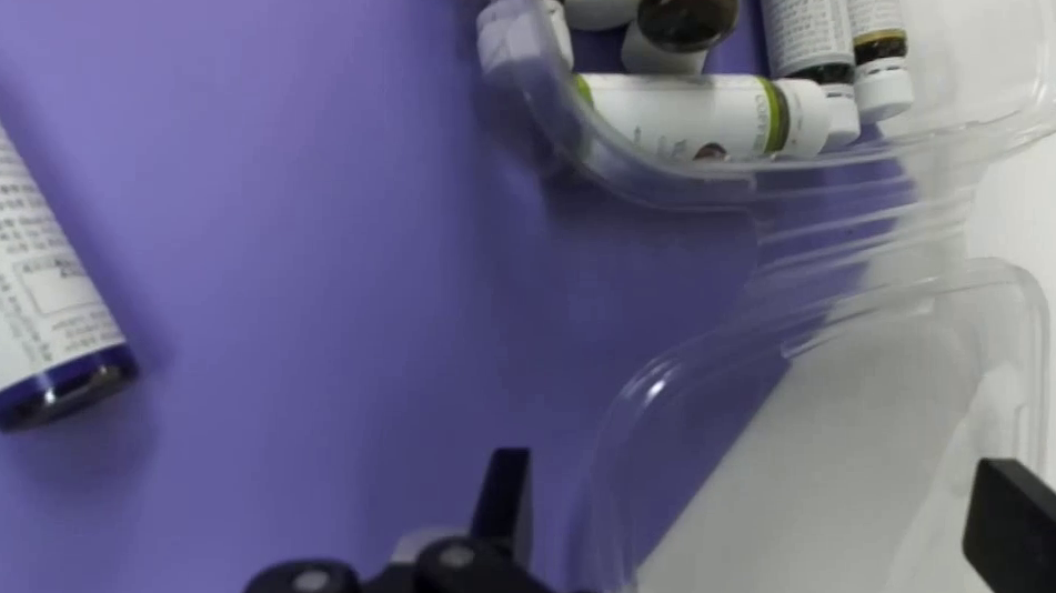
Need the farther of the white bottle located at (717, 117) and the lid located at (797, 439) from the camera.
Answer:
lid
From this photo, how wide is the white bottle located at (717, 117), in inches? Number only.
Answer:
0.8
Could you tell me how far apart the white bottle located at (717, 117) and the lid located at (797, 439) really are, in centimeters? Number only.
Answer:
9.9
